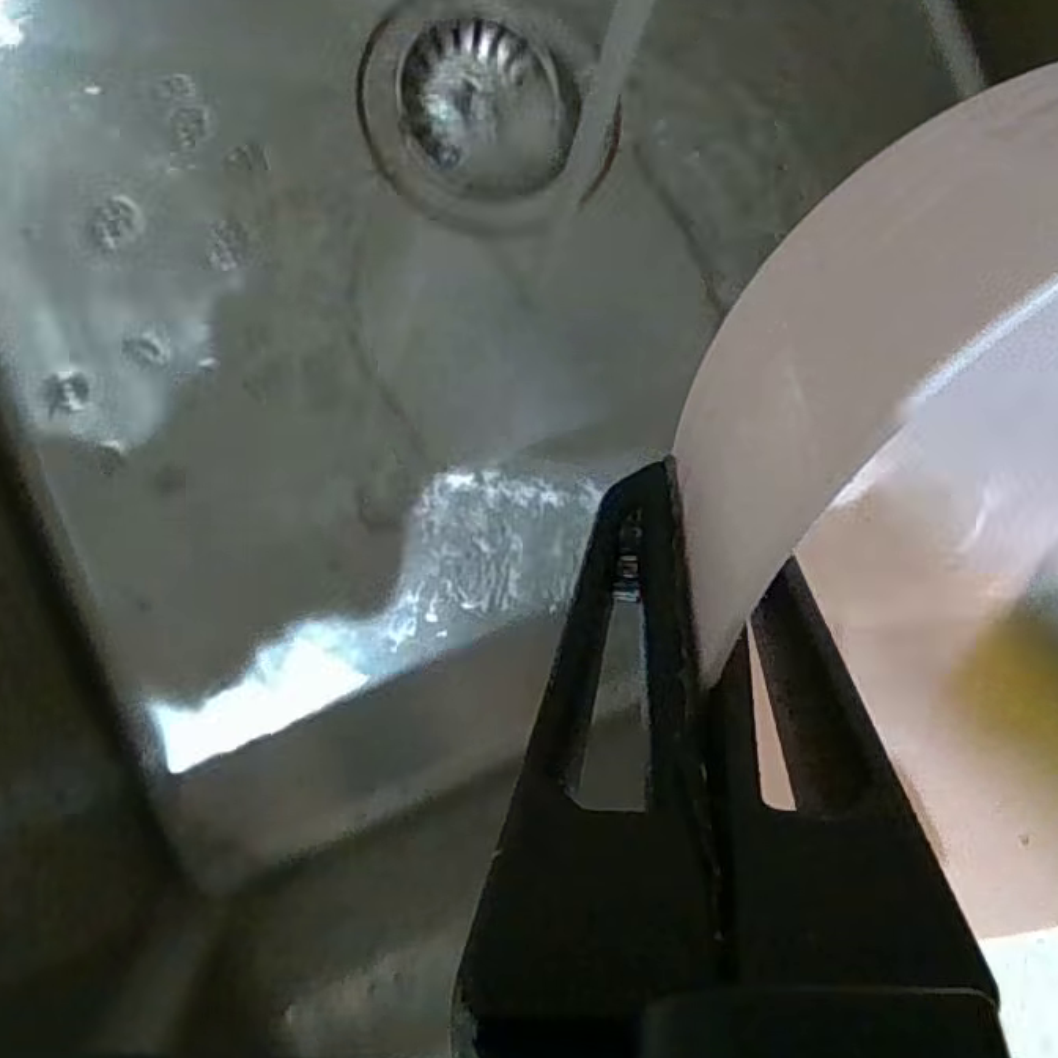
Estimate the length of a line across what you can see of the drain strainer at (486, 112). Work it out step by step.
Real span ≈ 9.8 cm
Edges: (358, 76), (572, 137)
Span in pixels = √((572 − 358)² + (137 − 76)²) = 223 px
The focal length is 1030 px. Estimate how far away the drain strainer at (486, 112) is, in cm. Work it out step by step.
Depth = focal length × real span ÷ span in pixels = 1030 × 9.8 ÷ 223 = 45.3 cm
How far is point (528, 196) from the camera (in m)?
0.47
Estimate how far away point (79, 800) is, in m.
0.34
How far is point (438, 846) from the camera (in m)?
0.39
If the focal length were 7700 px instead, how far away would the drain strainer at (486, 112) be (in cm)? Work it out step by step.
Depth = focal length × real span ÷ span in pixels = 7700 × 9.8 ÷ 223 = 338.4 cm
